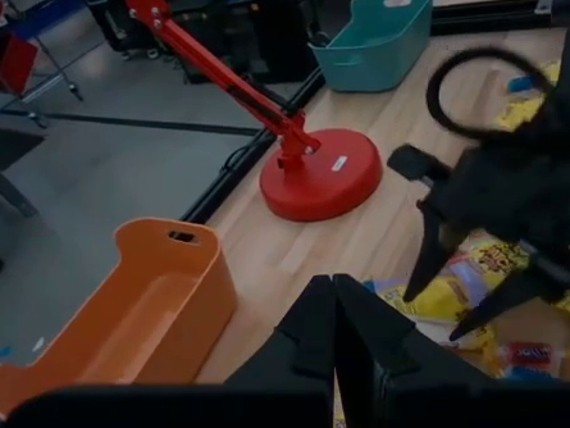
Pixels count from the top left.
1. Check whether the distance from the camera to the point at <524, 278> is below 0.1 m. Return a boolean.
False
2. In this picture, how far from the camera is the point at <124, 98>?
3343 mm.
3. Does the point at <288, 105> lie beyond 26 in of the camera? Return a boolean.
False
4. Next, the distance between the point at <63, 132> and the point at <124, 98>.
540 mm.
